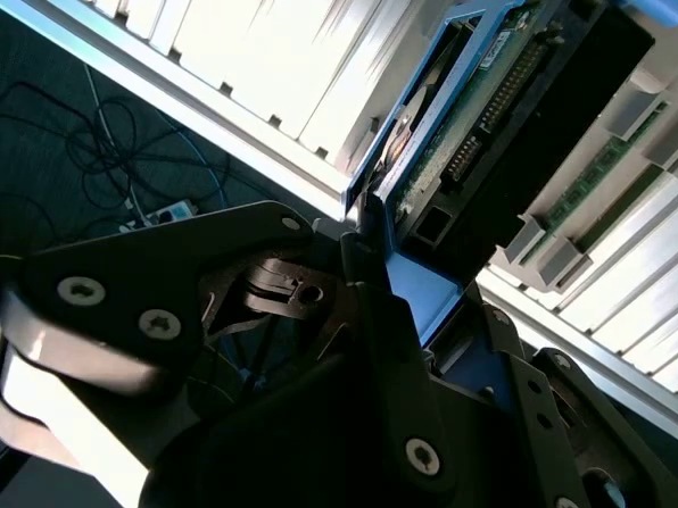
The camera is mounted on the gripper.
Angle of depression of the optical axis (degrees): 62°
